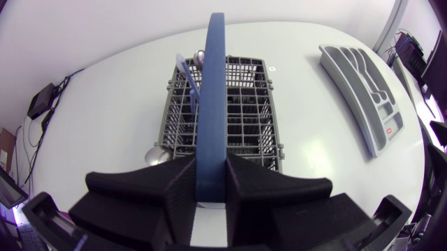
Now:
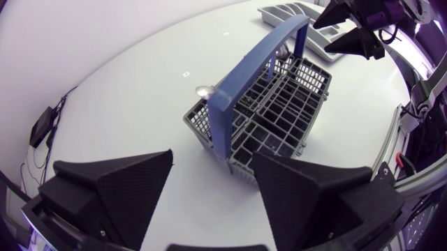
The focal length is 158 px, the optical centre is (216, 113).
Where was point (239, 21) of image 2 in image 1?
[291, 53]
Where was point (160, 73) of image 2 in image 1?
hidden
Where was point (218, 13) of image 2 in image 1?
[269, 30]
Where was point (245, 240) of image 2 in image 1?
out of view
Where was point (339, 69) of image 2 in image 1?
[376, 165]
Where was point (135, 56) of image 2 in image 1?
[151, 59]
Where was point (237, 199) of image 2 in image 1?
out of view
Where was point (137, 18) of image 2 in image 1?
[166, 8]
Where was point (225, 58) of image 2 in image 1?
hidden
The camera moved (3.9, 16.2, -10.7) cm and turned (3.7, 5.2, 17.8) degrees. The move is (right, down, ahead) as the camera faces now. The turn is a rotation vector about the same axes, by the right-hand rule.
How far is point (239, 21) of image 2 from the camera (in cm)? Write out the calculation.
In image 1: (291, 53)
Lens distortion: too large to triangulate
Depth by eye ≈ 57.0 cm
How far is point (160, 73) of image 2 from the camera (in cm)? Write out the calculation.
In image 1: hidden, so can't triangulate
Depth by eye ≈ 45.6 cm
